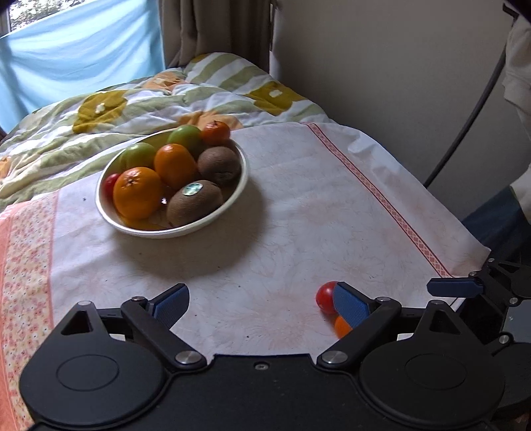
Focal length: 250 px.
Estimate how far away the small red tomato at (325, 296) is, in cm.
23.4
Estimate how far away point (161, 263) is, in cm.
24.8
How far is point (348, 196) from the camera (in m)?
0.330
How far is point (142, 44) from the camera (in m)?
0.993
